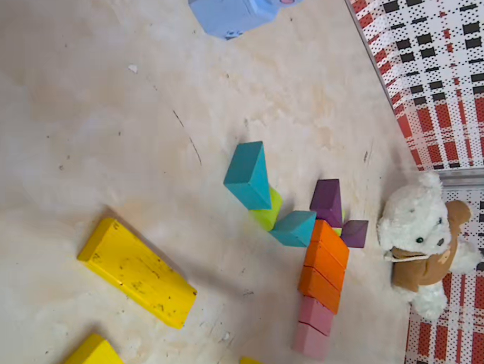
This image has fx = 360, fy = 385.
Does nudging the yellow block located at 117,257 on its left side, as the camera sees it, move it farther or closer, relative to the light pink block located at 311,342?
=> Closer.
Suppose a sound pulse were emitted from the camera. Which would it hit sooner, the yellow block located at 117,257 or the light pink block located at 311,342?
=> The yellow block.
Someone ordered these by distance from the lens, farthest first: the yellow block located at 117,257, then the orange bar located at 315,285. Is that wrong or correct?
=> Wrong.
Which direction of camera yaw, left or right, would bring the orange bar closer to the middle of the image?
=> Right.
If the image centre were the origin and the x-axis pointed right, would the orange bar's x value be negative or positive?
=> Positive.
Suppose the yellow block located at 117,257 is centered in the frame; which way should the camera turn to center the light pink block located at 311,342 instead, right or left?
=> Right.
